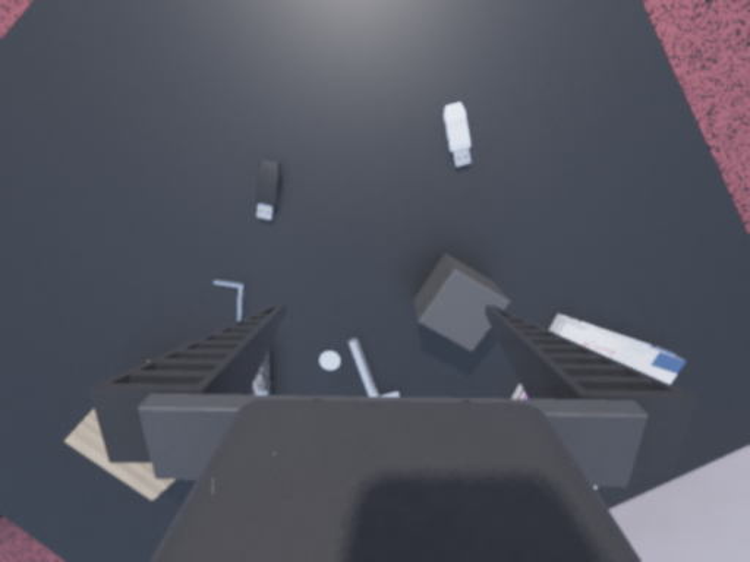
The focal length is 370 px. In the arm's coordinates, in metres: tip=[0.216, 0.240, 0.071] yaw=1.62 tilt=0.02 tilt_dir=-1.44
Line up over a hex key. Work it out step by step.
Hex key: pixel (365, 371)
Spot straight below the gripper: (386, 236)
Offset right in the picture ~ -0.017 m
Offset up in the picture ~ -0.131 m
Picture right, in the arm's axes = (cos(yaw), sin(yaw)) = (cos(1.62), sin(1.62)) = (-0.049, 0.999)
Picture up, in the arm's axes = (-sin(yaw), cos(yaw)) = (-0.999, -0.049)
Move = offset right * picture right + offset up * picture up = -0.017 * (-0.049, 0.999) + (-0.131) * (-0.999, -0.049) = (0.132, -0.011) m
New position = tip + move = (0.216, 0.240) + (0.132, -0.011) = (0.348, 0.229) m
Length of the move = sqrt(0.132**2 + (-0.011)**2) = 0.132 m
Lined up before the move (within 0.02 m)? 0.132 >= 0.02, so no
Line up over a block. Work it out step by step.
Block: pixel (457, 302)
Spot straight below the gripper: (386, 236)
Offset right in the picture ~ 0.056 m
Offset up in the picture ~ -0.040 m
Picture right, in the arm's axes = (cos(yaw), sin(yaw)) = (cos(1.62), sin(1.62)) = (-0.049, 0.999)
Picture up, in the arm's axes = (-sin(yaw), cos(yaw)) = (-0.999, -0.049)
Move = offset right * picture right + offset up * picture up = 0.056 * (-0.049, 0.999) + (-0.040) * (-0.999, -0.049) = (0.037, 0.058) m
New position = tip + move = (0.216, 0.240) + (0.037, 0.058) = (0.253, 0.298) m
Length of the move = sqrt(0.037**2 + 0.058**2) = 0.069 m
Lined up before the move (within 0.02 m)? 0.069 >= 0.02, so no
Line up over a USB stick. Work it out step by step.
USB stick: pixel (457, 133)
Spot straight below the gripper: (386, 236)
Offset right in the picture ~ 0.054 m
Offset up in the picture ~ 0.083 m
Picture right, in the arm's axes = (cos(yaw), sin(yaw)) = (cos(1.62), sin(1.62)) = (-0.049, 0.999)
Picture up, in the arm's axes = (-sin(yaw), cos(yaw)) = (-0.999, -0.049)
Move = offset right * picture right + offset up * picture up = 0.054 * (-0.049, 0.999) + 0.083 * (-0.999, -0.049) = (-0.086, 0.050) m
New position = tip + move = (0.216, 0.240) + (-0.086, 0.050) = (0.130, 0.290) m
Length of the move = sqrt((-0.086)**2 + 0.050**2) = 0.099 m
Lined up before the move (within 0.02 m)? 0.099 >= 0.02, so no
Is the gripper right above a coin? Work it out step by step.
Coin: pixel (330, 360)
Spot straight below the gripper: (386, 236)
Offset right in the picture ~ -0.052 m
Offset up in the picture ~ -0.125 m
Picture right, in the arm's axes = (cos(yaw), sin(yaw)) = (cos(1.62), sin(1.62)) = (-0.049, 0.999)
Picture up, in the arm's axes = (-sin(yaw), cos(yaw)) = (-0.999, -0.049)
Move = offset right * picture right + offset up * picture up = -0.052 * (-0.049, 0.999) + (-0.125) * (-0.999, -0.049) = (0.127, -0.046) m
New position = tip + move = (0.216, 0.240) + (0.127, -0.046) = (0.343, 0.194) m
Length of the move = sqrt(0.127**2 + (-0.046)**2) = 0.135 m
Lined up (within 0.02 m)? 0.135 >= 0.02, so no
